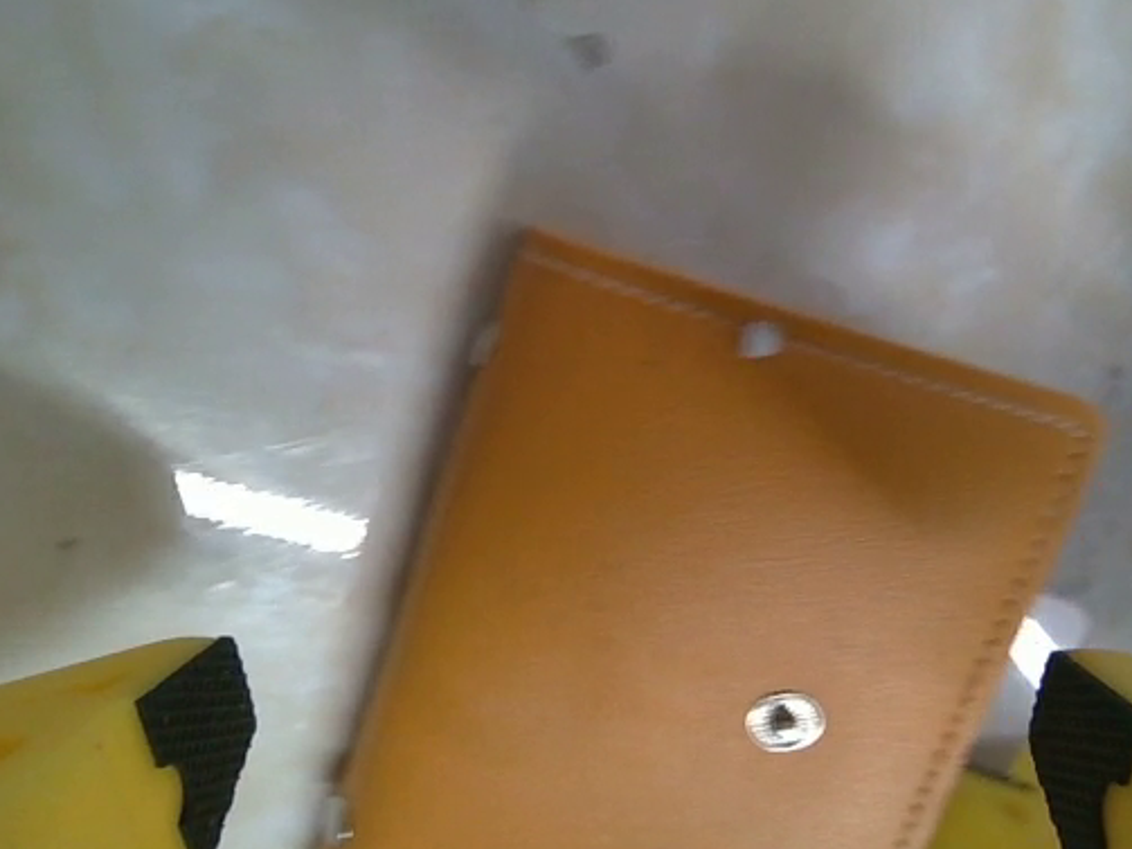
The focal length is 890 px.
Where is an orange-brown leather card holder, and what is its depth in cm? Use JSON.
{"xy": [716, 501], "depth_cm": 11.1}
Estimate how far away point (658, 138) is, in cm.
11.7
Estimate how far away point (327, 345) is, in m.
0.103
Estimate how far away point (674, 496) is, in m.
0.111
